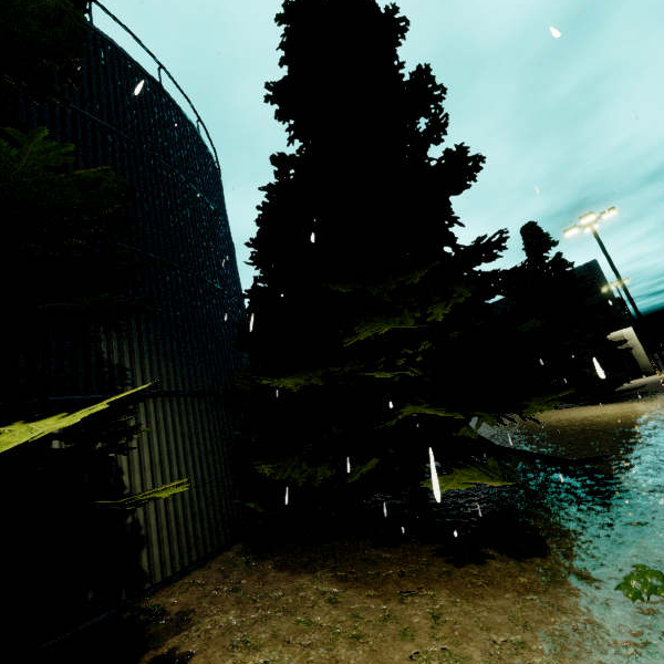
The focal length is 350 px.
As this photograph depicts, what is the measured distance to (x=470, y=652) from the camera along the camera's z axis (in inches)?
141

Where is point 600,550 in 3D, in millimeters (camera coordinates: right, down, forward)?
(3663, 2968, 4841)

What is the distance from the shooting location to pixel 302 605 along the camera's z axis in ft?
15.6

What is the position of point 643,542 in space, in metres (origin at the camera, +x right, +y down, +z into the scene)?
(4.22, 2.84, 4.80)

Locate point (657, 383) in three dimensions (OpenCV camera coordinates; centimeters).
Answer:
(2587, 402, 2771)

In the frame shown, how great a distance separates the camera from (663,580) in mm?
3851

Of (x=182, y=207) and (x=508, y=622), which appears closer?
(x=508, y=622)

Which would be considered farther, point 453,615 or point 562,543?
point 562,543

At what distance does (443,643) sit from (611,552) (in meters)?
2.78

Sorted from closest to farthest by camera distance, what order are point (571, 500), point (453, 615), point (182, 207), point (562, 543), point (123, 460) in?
1. point (453, 615)
2. point (562, 543)
3. point (123, 460)
4. point (571, 500)
5. point (182, 207)

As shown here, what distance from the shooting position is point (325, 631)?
165 inches

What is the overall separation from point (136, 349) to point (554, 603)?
7.31 metres

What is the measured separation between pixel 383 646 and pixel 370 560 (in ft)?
6.28

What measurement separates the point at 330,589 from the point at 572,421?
15.1 meters

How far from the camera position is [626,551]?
469 cm

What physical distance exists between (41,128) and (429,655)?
554 centimetres

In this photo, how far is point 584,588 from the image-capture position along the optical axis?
421 centimetres

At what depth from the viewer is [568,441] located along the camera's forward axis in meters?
11.5

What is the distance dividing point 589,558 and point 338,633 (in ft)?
11.3

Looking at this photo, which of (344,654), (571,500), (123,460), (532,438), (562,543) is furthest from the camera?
(532,438)

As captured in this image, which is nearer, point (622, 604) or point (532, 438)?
point (622, 604)

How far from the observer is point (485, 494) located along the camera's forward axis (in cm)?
775

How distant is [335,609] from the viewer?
4582 mm
